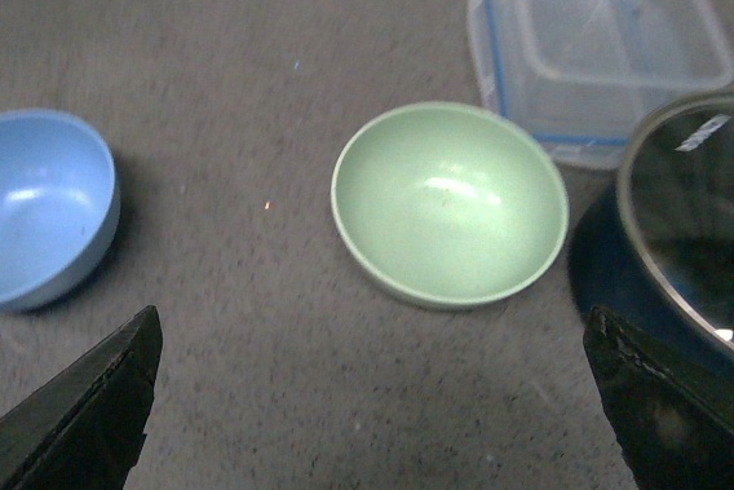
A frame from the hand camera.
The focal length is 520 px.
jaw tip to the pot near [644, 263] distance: 7.7 inches
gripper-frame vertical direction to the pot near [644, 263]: down
